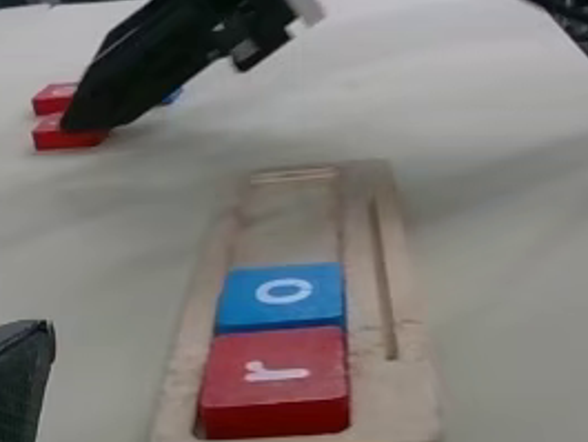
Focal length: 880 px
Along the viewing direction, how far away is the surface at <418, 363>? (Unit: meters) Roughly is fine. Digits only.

0.19

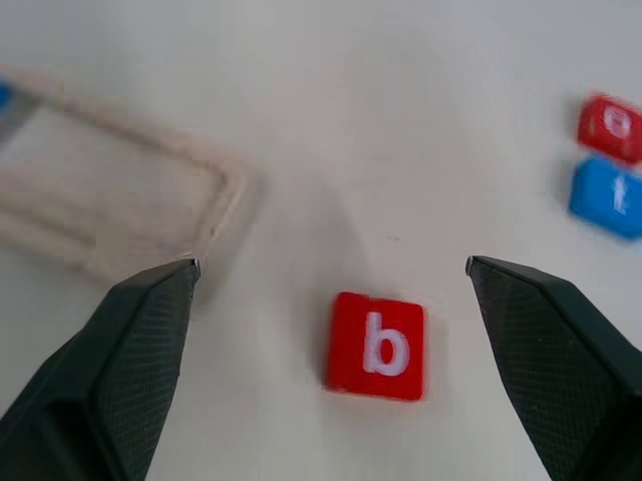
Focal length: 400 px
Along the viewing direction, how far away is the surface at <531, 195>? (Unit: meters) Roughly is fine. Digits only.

0.17

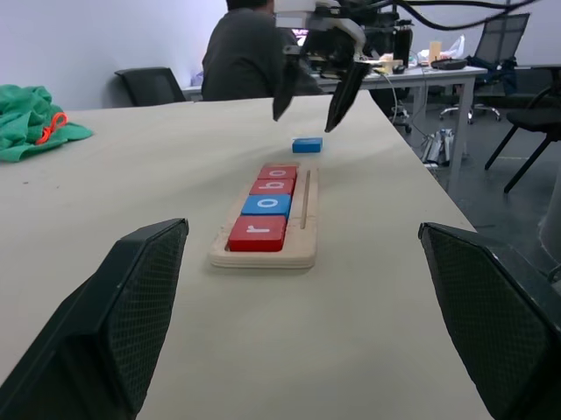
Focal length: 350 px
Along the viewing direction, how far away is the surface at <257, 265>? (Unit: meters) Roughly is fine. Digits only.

0.19

